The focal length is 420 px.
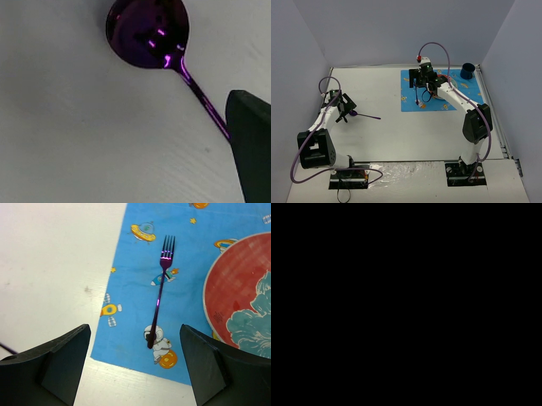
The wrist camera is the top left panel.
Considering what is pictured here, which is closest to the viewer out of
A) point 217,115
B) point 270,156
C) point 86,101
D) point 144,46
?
point 270,156

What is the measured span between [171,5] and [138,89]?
5.3 centimetres

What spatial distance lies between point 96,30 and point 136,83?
3.5 cm

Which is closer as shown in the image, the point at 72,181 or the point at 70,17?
the point at 70,17

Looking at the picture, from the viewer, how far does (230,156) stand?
24.6 cm

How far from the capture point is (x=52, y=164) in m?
0.22

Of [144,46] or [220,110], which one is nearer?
[144,46]

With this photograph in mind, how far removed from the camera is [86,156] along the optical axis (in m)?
0.22

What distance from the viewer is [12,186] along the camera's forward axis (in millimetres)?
221

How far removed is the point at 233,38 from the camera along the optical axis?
0.705 ft

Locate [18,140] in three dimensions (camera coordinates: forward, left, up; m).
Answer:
(0.211, 0.059, -0.019)

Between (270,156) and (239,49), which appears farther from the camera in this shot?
(239,49)

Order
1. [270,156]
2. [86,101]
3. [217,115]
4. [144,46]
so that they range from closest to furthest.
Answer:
1. [270,156]
2. [144,46]
3. [86,101]
4. [217,115]

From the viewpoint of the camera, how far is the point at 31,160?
217 millimetres

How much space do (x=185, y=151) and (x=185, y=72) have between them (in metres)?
0.05

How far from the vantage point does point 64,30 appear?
7.58 inches

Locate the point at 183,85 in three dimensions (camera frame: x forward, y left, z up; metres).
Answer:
(0.220, -0.025, 0.009)

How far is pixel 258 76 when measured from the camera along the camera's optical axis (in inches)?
8.99

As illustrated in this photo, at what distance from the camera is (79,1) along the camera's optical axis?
0.19 meters

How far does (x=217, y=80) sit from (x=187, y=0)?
0.05 metres

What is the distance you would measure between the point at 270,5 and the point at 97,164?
124mm

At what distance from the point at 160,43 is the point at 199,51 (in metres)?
0.04

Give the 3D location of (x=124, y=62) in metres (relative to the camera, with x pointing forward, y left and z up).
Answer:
(0.206, 0.006, 0.020)
